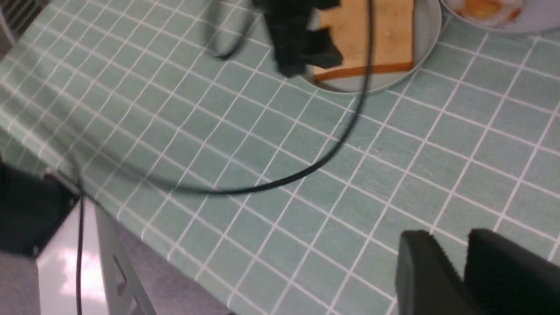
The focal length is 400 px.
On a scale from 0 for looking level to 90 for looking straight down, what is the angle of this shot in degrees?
60 deg
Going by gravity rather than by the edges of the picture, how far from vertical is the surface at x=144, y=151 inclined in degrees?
90 deg
